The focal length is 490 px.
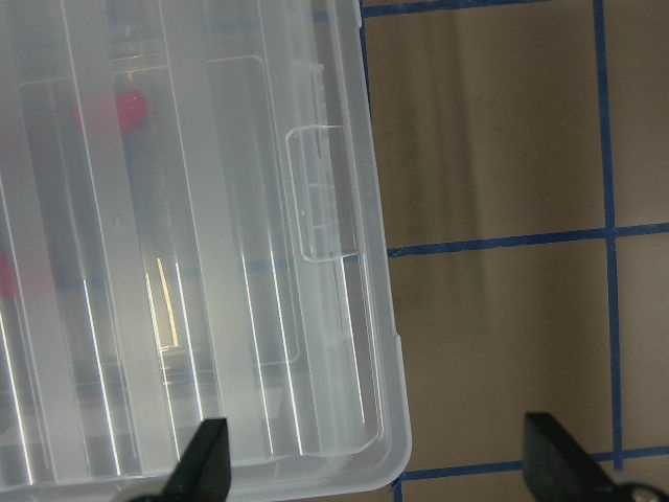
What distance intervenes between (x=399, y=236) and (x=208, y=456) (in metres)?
0.394

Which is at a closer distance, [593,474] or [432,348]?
[593,474]

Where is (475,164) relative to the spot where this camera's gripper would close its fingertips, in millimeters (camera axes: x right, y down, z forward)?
(129, -145, 335)

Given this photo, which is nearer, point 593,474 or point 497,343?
point 593,474

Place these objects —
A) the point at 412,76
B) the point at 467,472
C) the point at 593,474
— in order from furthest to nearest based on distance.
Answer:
the point at 467,472 > the point at 412,76 > the point at 593,474

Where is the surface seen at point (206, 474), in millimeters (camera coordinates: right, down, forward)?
(-32, 56, 121)

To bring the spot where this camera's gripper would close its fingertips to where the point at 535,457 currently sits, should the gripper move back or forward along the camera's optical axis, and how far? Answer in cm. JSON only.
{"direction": "back", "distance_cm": 2.4}

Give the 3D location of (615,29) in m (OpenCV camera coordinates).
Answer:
(0.279, -0.222, 0.484)

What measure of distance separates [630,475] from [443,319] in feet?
0.879

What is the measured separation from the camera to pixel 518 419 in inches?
20.43

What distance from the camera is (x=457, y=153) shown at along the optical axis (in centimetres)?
49.3

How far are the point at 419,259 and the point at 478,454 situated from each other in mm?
220

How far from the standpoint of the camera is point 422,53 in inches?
19.07

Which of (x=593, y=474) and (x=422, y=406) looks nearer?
(x=593, y=474)

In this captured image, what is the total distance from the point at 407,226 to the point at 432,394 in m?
0.180

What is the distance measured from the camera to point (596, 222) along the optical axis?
0.501 metres

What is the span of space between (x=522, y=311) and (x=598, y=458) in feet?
0.606

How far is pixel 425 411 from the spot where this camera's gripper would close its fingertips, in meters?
0.383

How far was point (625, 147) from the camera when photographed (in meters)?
0.494

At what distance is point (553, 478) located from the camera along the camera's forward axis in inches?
4.92

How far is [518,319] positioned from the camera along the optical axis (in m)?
0.509

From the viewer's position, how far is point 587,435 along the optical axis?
20.51 inches

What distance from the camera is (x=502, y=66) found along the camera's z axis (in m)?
0.486

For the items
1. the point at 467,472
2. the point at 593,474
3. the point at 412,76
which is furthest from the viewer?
the point at 467,472

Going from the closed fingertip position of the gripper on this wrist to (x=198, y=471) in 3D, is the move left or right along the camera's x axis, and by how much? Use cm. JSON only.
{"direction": "left", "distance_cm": 4.5}

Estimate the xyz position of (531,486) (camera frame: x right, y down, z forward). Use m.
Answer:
(0.057, 0.069, 0.141)

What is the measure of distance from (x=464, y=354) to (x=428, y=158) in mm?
207
